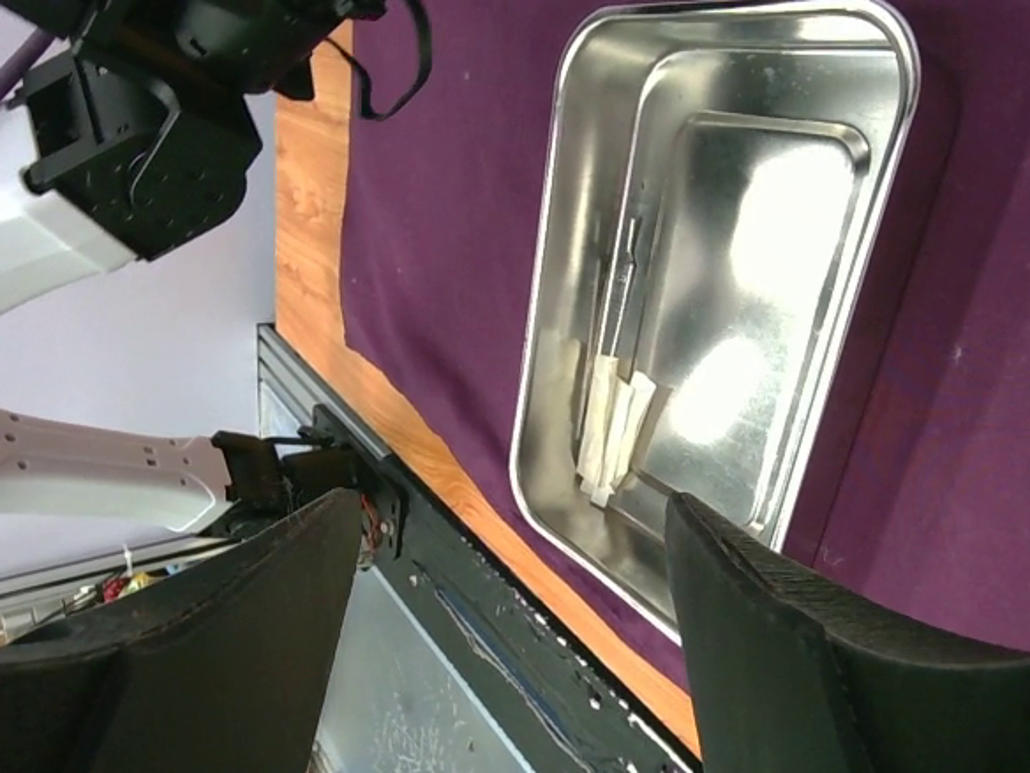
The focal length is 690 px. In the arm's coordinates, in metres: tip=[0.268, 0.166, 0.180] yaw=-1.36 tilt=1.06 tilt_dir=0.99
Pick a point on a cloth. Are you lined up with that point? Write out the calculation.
Cloth: at (970, 516)
Where the gripper would land if it went straight down: (818, 433)
Error right in the picture ≈ 0.035 m
Error up in the picture ≈ -0.028 m
Picture right, in the arm's axes = (cos(yaw), sin(yaw)) = (cos(-1.36), sin(-1.36)) = (0.209, -0.978)
Picture up, in the arm's axes = (-sin(yaw), cos(yaw)) = (0.978, 0.209)
Move = error right × picture right + error up × picture up = 0.035 × (0.209, -0.978) + (-0.028) × (0.978, 0.209) = (-0.020, -0.040) m
Target = tip + move = (0.268, 0.166) + (-0.020, -0.040) = (0.248, 0.126) m
Distance to move = √((-0.020)² + (-0.040)²) = 0.045 m
Lined up (within 0.02 m)? 0.045 ≥ 0.02, so no
